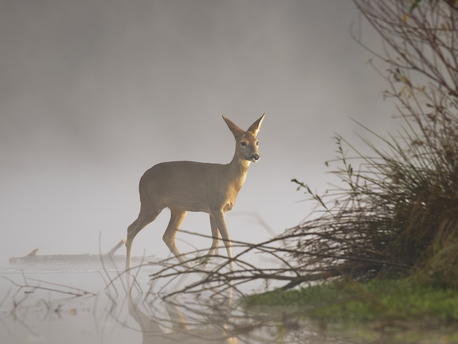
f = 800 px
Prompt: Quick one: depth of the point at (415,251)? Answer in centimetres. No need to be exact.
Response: 286 centimetres

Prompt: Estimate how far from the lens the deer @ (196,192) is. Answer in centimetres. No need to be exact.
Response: 465 centimetres

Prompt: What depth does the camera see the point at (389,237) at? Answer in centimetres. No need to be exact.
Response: 288 centimetres

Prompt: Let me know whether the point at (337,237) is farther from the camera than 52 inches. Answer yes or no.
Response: yes

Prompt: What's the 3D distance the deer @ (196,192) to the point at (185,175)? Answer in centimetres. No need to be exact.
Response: 13 centimetres

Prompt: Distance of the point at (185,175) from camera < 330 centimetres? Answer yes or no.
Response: no

